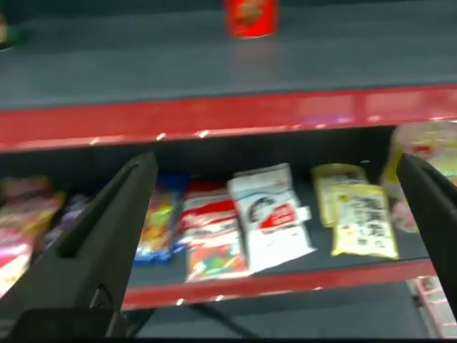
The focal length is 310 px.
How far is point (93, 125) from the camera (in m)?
0.329
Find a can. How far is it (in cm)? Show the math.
Location: (257, 23)
Edges: (227, 19), (276, 19)
Span in pixels = 276 - 227 = 49 px
Physical span: about 7.1 cm
Distance = focal length * physical span / span in pixels = 310 * 7.1 / 49 = 44.9 cm
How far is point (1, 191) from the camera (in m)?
0.772
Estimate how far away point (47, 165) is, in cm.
75.4
